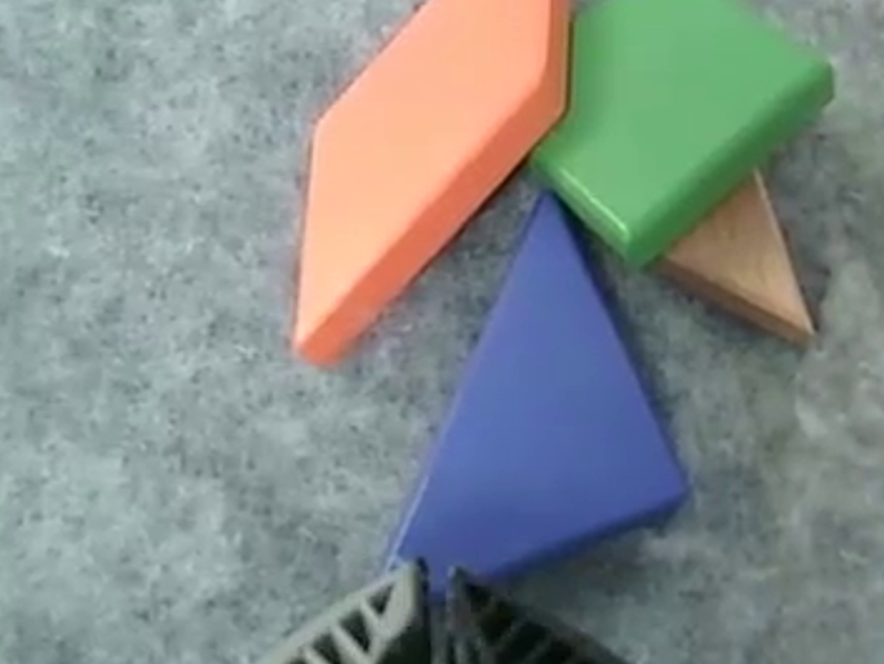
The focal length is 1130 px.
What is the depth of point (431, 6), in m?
0.157
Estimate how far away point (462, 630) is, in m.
0.121
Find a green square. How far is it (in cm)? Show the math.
Pixel: (687, 88)
Opposite edges: (562, 199), (749, 11)
Apparent size = √((749 − 562)² + (199 − 11)²) = 265 px
True size ≈ 3.5 cm
Distance = focal length × true size ÷ apparent size = 1130 × 3.5 ÷ 265 = 14.9 cm
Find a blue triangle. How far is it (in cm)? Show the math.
Pixel: (554, 459)
Opposite edges: (462, 381), (684, 474)
Apparent size = √((684 − 462)² + (474 − 381)²) = 241 px
True size ≈ 3.2 cm
Distance = focal length × true size ÷ apparent size = 1130 × 3.2 ÷ 241 = 15.0 cm
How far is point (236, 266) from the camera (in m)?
0.159
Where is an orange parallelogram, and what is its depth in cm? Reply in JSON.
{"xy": [459, 96], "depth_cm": 15.0}
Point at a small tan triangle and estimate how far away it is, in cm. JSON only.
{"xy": [732, 259], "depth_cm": 15.6}
